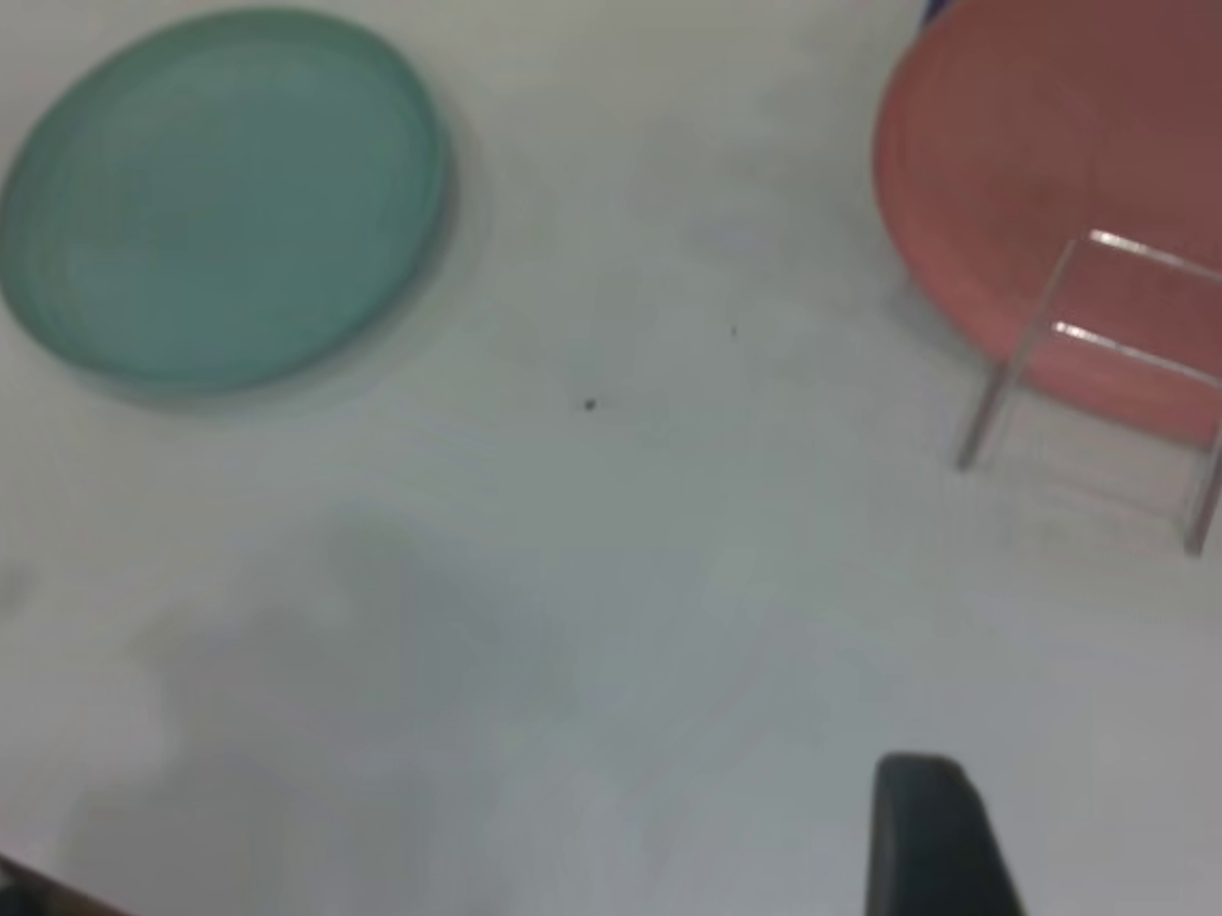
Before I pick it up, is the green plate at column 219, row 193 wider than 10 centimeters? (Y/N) Y
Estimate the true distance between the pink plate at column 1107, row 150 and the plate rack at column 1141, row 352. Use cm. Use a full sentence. Going straight from the pink plate at column 1107, row 150 to the plate rack at column 1141, row 352 covers 7.3 centimeters.
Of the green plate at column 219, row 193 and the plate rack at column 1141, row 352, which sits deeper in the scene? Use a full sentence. Given the green plate at column 219, row 193 and the plate rack at column 1141, row 352, the farther one from the lens is the green plate.
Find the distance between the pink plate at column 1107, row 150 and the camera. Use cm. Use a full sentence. The estimated depth of the pink plate at column 1107, row 150 from the camera is 47.0 centimeters.
